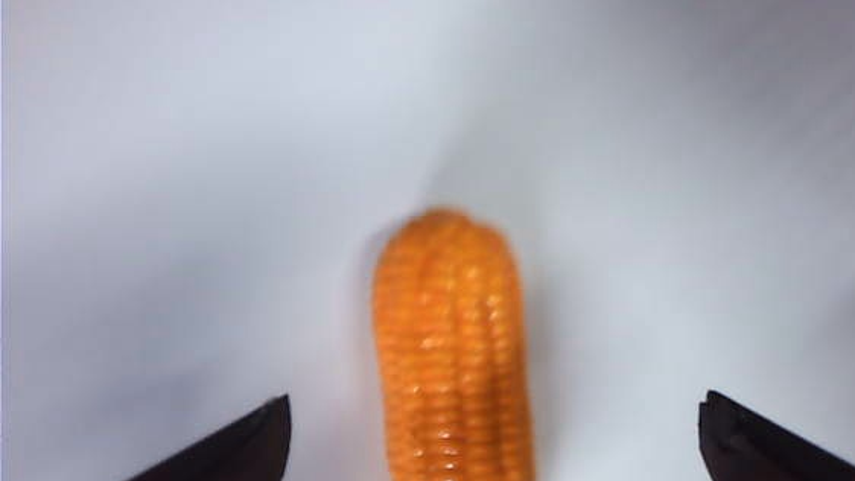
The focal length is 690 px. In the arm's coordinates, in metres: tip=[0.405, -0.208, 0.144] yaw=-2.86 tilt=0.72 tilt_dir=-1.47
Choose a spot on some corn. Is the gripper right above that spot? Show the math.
Corn: at (454, 416)
Spot straight below the gripper: (463, 453)
Offset right in the image ~ -0.002 m
Offset up in the image ~ 0.010 m
Image right, in the arm's axes = (cos(yaw), sin(yaw)) = (cos(-2.86), sin(-2.86)) = (-0.961, -0.278)
Image up, in the arm's axes = (-sin(yaw), cos(yaw)) = (0.278, -0.961)
Move = offset right * image right + offset up * image up = -0.002 * (-0.961, -0.278) + 0.010 * (0.278, -0.961) = (0.005, -0.009) m
New position = tip + move = (0.405, -0.208) + (0.005, -0.009) = (0.410, -0.217) m
Distance to move = sqrt(0.005**2 + (-0.009)**2) = 0.010 m
Lined up (within 0.02 m)? 0.010 < 0.02, so yes
